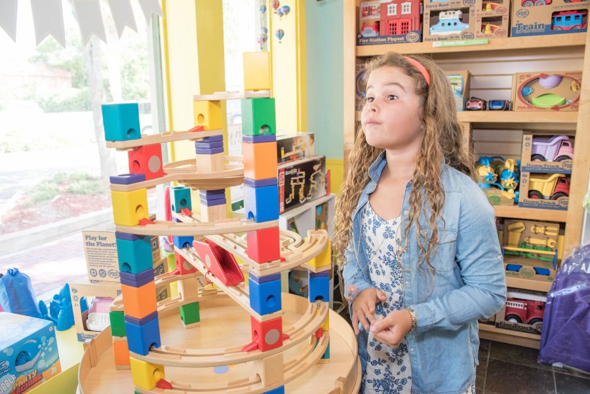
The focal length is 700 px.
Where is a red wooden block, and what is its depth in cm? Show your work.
Pixel: (147, 160)
Edges: (128, 152), (163, 168)
Size in the image = √((163 - 128)² + (168 - 152)²) = 38 px
True size ≈ 8.4 cm
Depth = focal length × true size / size in the image = 700 × 8.4 / 38 = 154.7 cm
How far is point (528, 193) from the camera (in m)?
3.114
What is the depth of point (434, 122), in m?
1.713
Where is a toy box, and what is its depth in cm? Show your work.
Pixel: (546, 90)
Edges: (512, 93), (579, 88)
Size in the image = √((579 - 512)² + (93 - 88)²) = 67 px
True size ≈ 29.0 cm
Depth = focal length × true size / size in the image = 700 × 29.0 / 67 = 303.0 cm
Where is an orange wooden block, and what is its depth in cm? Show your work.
Pixel: (259, 160)
Edges: (255, 143), (263, 178)
Size in the image = √((263 - 255)² + (178 - 143)²) = 36 px
True size ≈ 7.7 cm
Depth = focal length × true size / size in the image = 700 × 7.7 / 36 = 149.7 cm
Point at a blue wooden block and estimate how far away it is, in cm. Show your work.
Pixel: (265, 293)
Edges: (263, 276), (266, 314)
Size in the image = √((266 - 263)² + (314 - 276)²) = 38 px
True size ≈ 8.1 cm
Depth = focal length × true size / size in the image = 700 × 8.1 / 38 = 149.2 cm
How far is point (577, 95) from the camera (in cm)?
292.0
